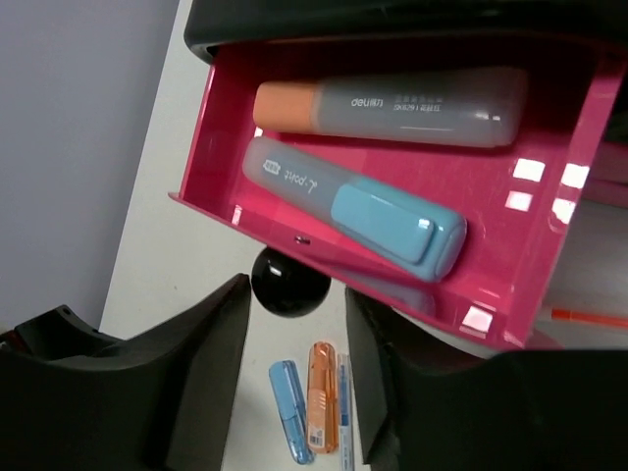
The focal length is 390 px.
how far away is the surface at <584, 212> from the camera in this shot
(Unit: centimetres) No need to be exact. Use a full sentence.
From where the picture was taken, the surface at <584, 212> is about 21 centimetres away.
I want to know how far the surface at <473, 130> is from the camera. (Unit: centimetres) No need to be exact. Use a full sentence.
The estimated depth of the surface at <473, 130> from the camera is 11 centimetres.
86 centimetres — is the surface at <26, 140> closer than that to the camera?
yes
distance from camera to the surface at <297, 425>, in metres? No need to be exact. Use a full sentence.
The estimated depth of the surface at <297, 425> from the camera is 0.33 metres.
